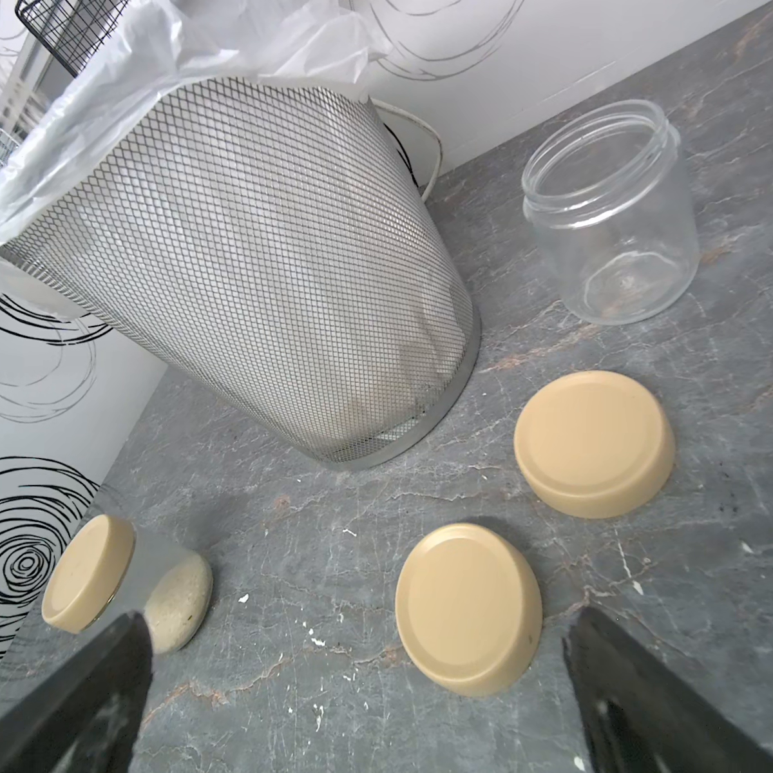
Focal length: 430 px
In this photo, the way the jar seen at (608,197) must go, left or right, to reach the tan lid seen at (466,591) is left.
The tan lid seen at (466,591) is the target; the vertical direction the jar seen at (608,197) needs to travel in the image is down.
